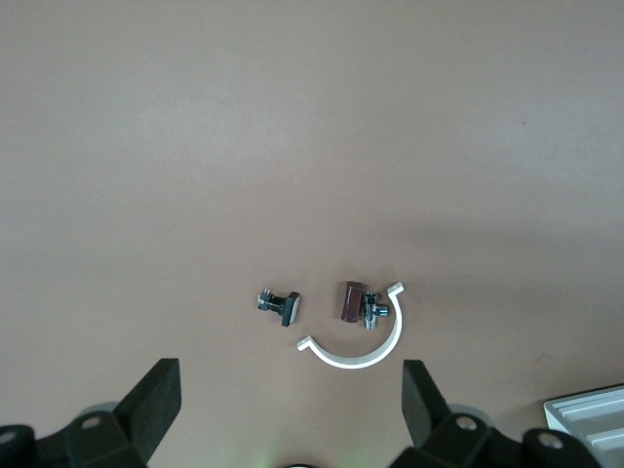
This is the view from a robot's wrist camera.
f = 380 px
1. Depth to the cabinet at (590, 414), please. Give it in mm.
608 mm.
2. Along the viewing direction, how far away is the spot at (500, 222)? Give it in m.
0.590 m.
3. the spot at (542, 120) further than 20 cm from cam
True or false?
True.
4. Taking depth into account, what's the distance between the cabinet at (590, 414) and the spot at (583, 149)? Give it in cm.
42.4 cm.
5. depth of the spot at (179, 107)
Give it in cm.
58.0 cm.
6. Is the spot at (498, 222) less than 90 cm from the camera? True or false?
True.
